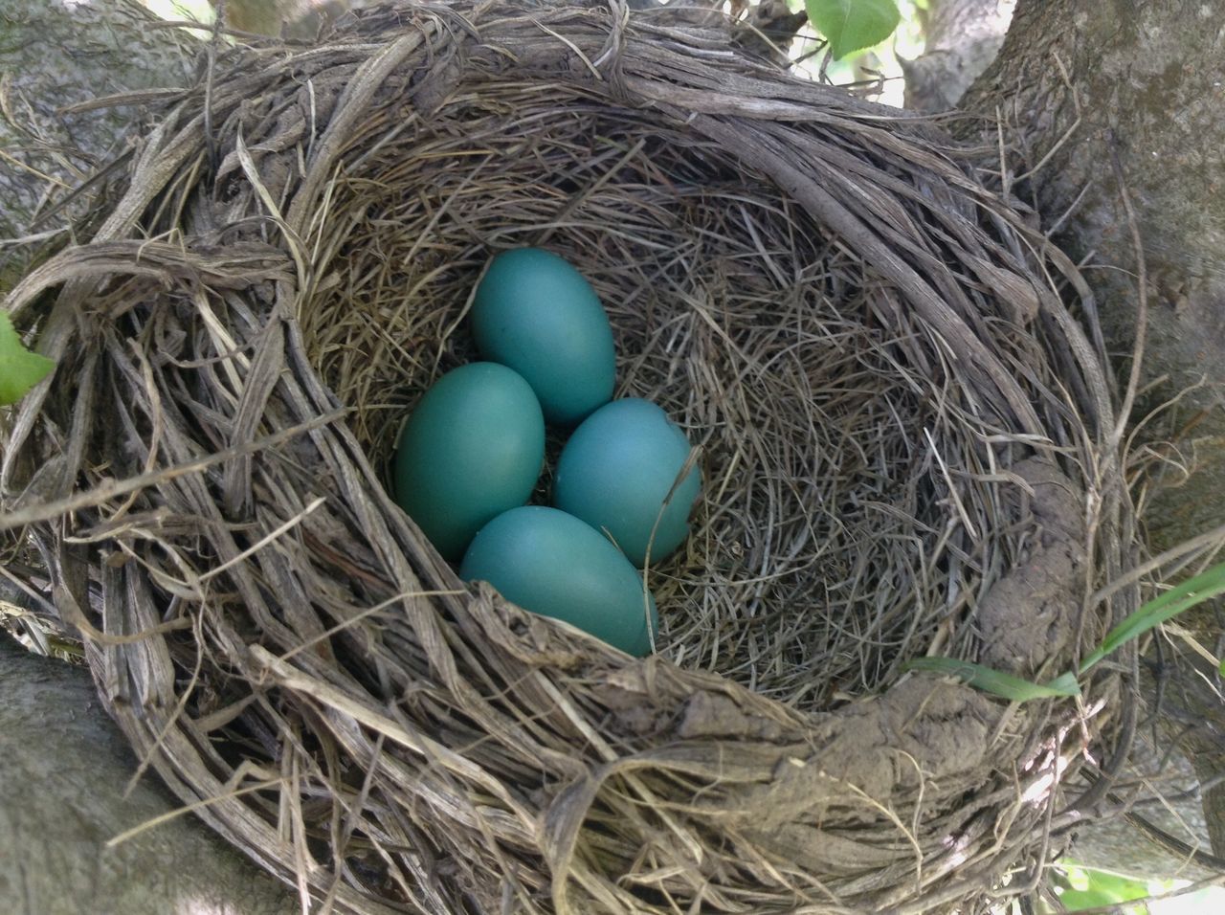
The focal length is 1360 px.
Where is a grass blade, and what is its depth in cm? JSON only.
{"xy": [997, 680], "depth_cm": 16.5}
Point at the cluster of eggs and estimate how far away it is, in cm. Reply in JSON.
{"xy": [507, 450], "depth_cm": 20.1}
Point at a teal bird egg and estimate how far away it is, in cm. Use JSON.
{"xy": [468, 454], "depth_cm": 19.9}
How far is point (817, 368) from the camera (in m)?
0.218
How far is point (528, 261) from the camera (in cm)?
21.5
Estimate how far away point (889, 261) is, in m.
0.200
